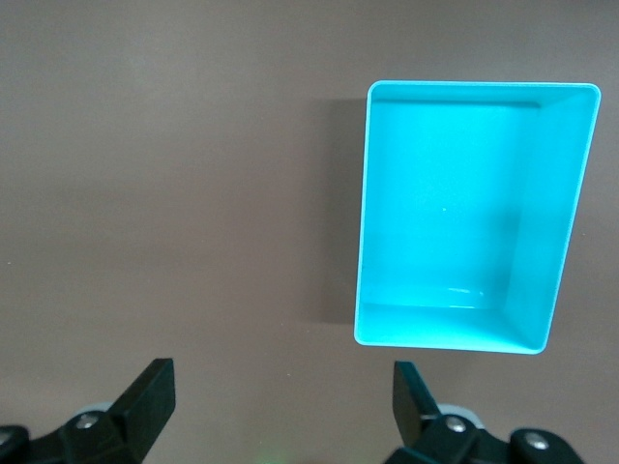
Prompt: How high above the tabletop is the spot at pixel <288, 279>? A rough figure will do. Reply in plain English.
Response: It's 0 cm up.

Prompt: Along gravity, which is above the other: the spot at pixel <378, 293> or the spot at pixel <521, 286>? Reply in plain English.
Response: It's the spot at pixel <521, 286>.

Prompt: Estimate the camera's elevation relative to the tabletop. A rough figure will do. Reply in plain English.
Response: The camera is at 53 cm.

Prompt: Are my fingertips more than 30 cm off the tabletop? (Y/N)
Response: Y.

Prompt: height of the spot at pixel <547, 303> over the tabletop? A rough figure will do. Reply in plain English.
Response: Its height is 9 cm.

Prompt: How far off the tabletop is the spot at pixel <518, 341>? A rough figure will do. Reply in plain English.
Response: Its height is 8 cm.

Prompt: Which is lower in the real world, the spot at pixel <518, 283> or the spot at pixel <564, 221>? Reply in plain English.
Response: The spot at pixel <518, 283> is lower.

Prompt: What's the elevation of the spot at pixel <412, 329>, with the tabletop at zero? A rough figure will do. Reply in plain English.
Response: It's 7 cm up.

